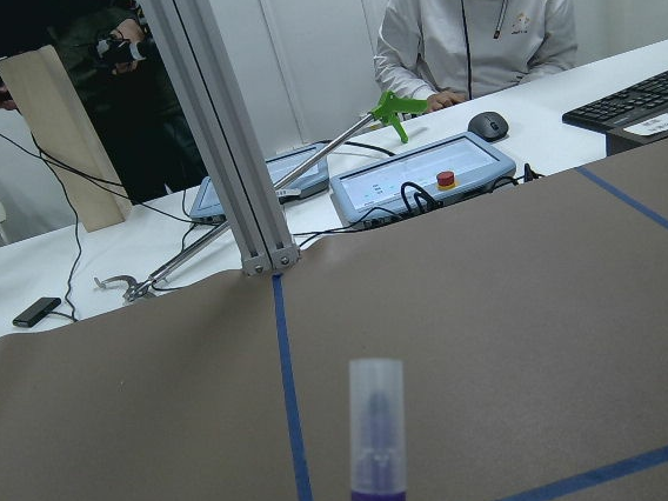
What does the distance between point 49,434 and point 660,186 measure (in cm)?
68.1

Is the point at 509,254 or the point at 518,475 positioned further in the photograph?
the point at 509,254

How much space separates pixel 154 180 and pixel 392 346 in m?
1.206

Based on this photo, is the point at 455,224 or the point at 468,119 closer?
the point at 455,224

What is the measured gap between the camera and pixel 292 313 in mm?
575

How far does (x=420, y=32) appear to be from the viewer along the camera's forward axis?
152.6cm

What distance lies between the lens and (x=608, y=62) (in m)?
1.317

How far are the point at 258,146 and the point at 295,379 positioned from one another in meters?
0.254

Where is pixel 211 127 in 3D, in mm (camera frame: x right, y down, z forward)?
(-128, -129, 566)

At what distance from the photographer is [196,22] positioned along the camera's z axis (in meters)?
0.521

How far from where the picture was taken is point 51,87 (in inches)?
43.57

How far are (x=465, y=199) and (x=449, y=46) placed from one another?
0.778 meters

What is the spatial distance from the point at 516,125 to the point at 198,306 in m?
0.802

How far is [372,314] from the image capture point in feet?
1.761

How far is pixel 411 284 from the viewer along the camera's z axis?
1.853 feet

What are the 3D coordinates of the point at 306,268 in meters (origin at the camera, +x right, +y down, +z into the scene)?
(-0.033, 0.022, 0.645)

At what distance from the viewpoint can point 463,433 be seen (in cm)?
39.1

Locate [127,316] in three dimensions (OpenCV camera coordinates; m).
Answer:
(-0.252, 0.081, 0.662)

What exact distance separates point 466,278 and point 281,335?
0.195 metres

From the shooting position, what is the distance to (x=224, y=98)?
0.556m

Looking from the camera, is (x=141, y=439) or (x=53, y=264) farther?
(x=53, y=264)

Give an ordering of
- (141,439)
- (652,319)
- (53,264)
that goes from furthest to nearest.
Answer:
(53,264)
(141,439)
(652,319)

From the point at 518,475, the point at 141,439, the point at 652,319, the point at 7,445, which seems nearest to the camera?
the point at 518,475
